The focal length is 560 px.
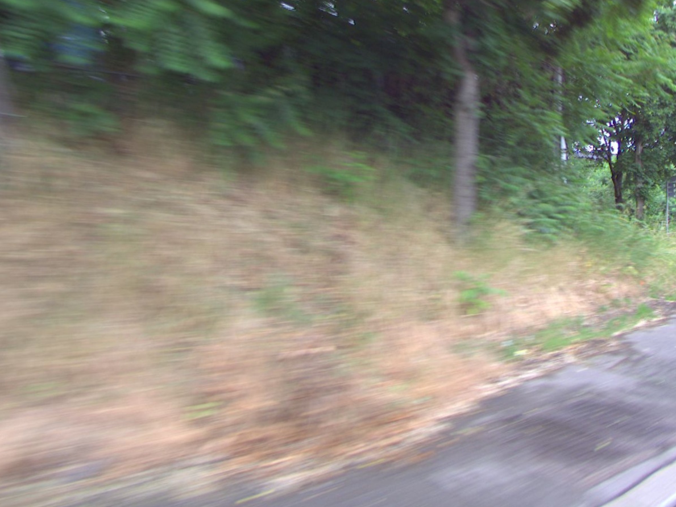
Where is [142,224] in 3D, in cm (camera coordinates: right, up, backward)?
(-162, 24, -484)

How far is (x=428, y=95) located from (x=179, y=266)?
693cm

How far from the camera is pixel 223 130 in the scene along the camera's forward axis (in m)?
6.16

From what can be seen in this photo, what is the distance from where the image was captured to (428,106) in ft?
34.3

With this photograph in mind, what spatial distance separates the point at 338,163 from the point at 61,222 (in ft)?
11.8

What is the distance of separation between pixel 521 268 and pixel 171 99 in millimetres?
4672

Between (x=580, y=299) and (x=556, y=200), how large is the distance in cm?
197

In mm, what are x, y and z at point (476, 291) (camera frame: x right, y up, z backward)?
(1566, -407, -6276)

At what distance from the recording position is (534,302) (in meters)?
6.91

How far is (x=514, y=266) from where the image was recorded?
21.6 feet

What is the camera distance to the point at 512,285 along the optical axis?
679 cm

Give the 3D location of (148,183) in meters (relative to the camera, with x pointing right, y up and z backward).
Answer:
(-1.82, 0.66, -5.57)

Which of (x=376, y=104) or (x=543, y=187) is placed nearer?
(x=376, y=104)

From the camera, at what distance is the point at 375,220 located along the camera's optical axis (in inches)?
263

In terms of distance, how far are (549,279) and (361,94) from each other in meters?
3.70

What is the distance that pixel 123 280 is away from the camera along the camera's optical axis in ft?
14.5

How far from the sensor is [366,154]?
22.7 feet

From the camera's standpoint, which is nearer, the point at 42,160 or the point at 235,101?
the point at 42,160

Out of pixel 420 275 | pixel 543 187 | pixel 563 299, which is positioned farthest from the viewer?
pixel 543 187

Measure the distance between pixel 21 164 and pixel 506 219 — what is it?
593cm

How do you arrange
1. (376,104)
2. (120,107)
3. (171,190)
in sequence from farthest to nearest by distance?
(376,104) → (120,107) → (171,190)

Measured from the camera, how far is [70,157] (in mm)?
5536

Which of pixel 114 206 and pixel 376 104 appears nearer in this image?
pixel 114 206
